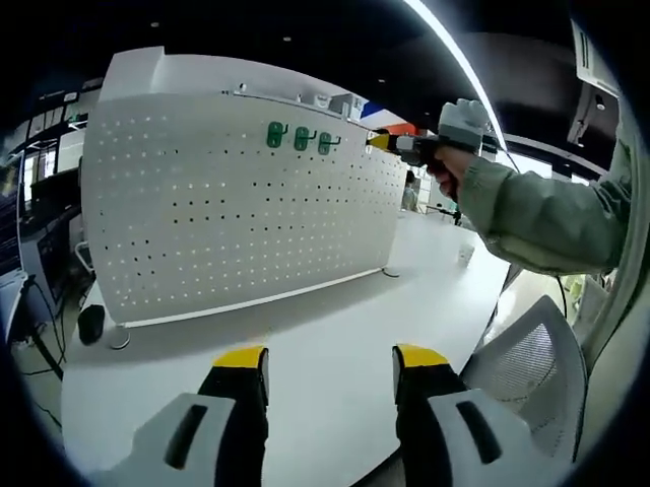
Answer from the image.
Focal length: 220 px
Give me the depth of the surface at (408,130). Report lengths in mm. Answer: Maybe 4226 millimeters.
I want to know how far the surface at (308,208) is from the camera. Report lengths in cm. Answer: Somewhere near 40.1 centimeters.
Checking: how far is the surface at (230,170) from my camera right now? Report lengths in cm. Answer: I'd estimate 28.5 centimeters.
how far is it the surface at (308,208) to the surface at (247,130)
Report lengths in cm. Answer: Best guess: 18.4 centimeters.
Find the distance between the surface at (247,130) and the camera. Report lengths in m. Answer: Estimated at 0.275 meters.
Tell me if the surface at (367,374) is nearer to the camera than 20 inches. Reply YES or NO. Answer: YES
